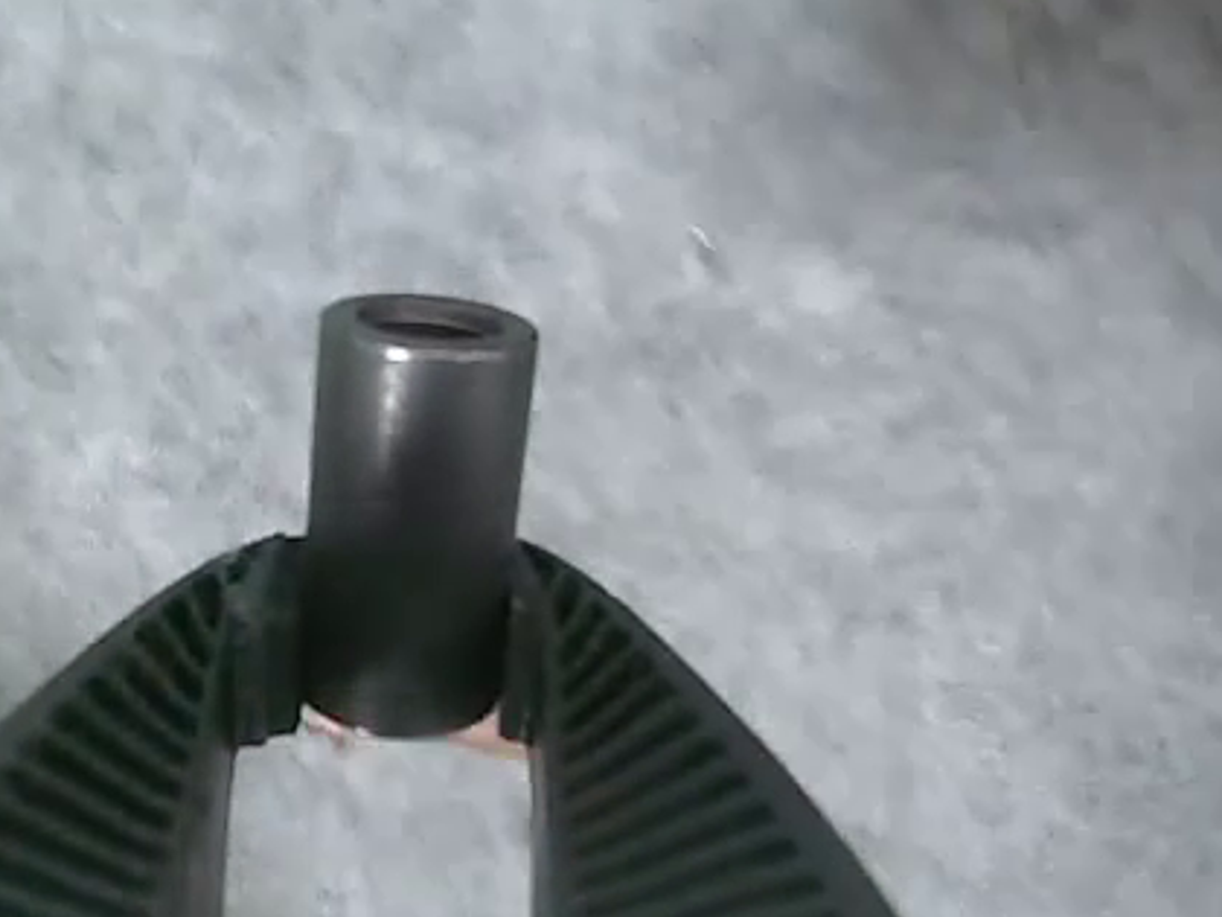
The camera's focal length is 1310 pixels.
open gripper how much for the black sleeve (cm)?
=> 1.9 centimetres.
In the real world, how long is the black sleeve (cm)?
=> 4.3 centimetres.
